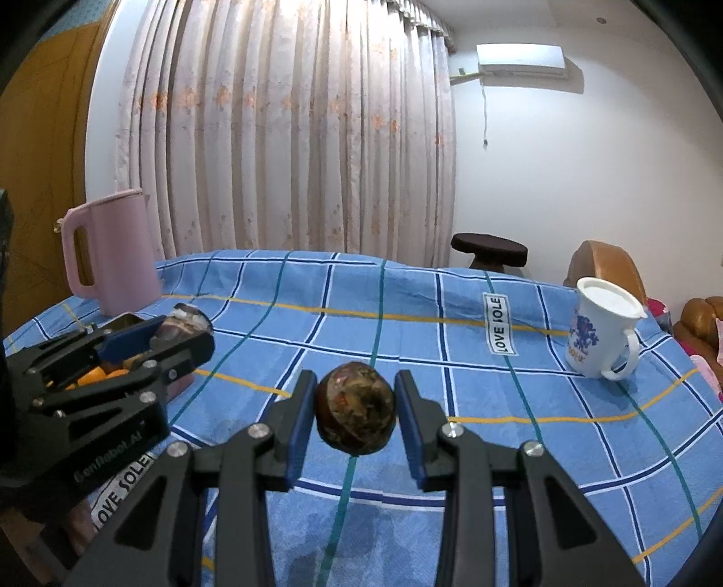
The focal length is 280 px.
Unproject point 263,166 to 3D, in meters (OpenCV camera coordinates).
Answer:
(-0.427, -0.676, 1.140)

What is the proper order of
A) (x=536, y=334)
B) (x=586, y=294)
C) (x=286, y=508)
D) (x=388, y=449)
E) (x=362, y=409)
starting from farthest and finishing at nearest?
(x=536, y=334)
(x=586, y=294)
(x=388, y=449)
(x=286, y=508)
(x=362, y=409)

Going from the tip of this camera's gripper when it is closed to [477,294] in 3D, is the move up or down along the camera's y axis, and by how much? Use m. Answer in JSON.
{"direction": "up", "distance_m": 0.056}

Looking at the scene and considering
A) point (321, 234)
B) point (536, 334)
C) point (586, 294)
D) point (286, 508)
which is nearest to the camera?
point (286, 508)

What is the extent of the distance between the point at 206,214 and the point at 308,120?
0.685m

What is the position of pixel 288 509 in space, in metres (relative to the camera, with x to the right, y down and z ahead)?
(-0.040, 0.125, 0.136)

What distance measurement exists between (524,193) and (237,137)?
222.1 centimetres

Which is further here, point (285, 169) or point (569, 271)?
point (569, 271)

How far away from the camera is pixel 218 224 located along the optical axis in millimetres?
1030

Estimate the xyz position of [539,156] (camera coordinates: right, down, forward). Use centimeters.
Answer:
(158.5, -130.2, 168.2)

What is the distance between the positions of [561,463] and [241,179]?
132.6cm

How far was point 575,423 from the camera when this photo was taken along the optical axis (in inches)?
6.95

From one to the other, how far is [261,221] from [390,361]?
1.175 m

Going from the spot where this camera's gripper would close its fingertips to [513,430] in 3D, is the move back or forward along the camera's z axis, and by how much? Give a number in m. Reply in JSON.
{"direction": "forward", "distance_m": 0.055}

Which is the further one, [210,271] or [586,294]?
[210,271]

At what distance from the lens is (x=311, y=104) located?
112.1cm

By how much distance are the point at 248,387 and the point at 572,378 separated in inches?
13.83

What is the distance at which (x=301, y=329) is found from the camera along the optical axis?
0.340m

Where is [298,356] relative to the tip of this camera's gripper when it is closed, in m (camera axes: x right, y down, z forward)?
(-0.060, 0.014, 0.161)

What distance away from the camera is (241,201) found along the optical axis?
1.104 m

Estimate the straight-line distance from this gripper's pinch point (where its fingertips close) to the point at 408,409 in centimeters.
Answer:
4.5

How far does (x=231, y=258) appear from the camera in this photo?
447mm

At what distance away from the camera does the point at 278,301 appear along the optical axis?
39.6 centimetres

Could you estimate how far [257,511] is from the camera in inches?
1.82

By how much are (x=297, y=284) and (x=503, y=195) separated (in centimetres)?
237.3

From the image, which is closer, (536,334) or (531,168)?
(536,334)

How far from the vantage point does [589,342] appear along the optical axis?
225mm
